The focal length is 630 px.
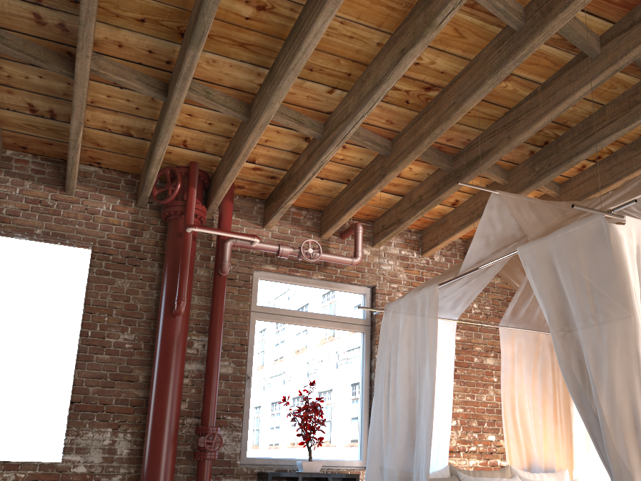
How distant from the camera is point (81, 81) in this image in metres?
4.07

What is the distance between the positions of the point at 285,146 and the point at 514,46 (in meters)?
2.08

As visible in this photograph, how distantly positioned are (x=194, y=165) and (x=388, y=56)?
218cm

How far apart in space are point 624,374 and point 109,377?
13.0 ft

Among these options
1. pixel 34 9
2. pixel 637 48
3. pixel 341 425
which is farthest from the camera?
pixel 341 425

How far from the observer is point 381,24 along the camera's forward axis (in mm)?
3930

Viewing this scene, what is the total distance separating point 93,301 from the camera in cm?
530

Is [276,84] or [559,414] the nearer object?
[276,84]

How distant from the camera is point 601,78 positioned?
12.9 feet

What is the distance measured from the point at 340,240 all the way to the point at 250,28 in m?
2.79

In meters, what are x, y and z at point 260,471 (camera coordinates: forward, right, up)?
(5.38, -0.52, -2.01)

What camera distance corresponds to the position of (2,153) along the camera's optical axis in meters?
5.39

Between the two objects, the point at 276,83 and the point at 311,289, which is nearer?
the point at 276,83

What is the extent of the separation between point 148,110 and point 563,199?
3.62 m

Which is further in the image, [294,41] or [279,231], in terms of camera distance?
[279,231]

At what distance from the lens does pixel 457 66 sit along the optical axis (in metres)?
4.27

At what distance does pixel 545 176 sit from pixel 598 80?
49.0 inches

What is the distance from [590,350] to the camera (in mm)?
2876

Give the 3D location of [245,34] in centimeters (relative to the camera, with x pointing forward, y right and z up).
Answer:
(405, -47, 127)

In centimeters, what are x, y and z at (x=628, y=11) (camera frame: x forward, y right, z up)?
(377, 181, 134)

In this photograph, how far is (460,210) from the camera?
6.16 m

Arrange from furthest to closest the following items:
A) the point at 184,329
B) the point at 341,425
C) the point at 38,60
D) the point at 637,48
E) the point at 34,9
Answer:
the point at 341,425, the point at 184,329, the point at 38,60, the point at 34,9, the point at 637,48

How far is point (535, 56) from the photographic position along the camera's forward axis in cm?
416
